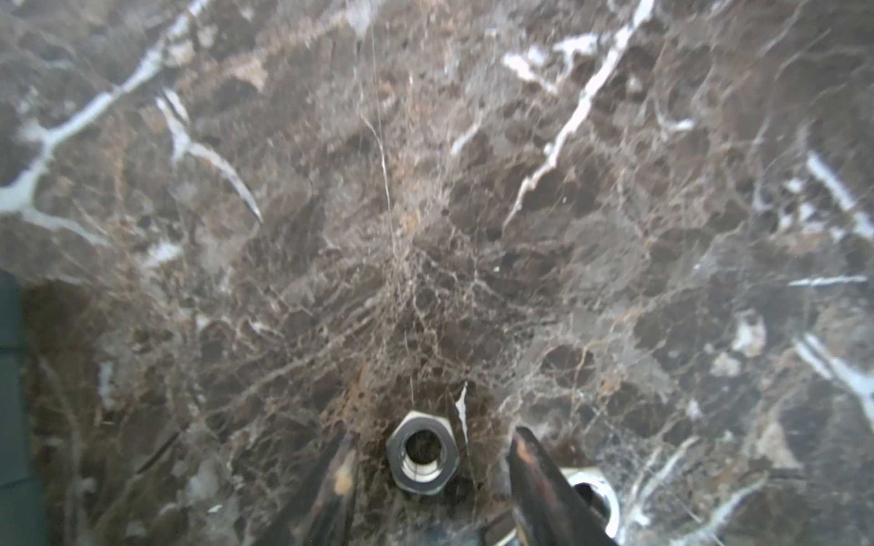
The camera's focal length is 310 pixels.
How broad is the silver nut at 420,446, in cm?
2.6 cm
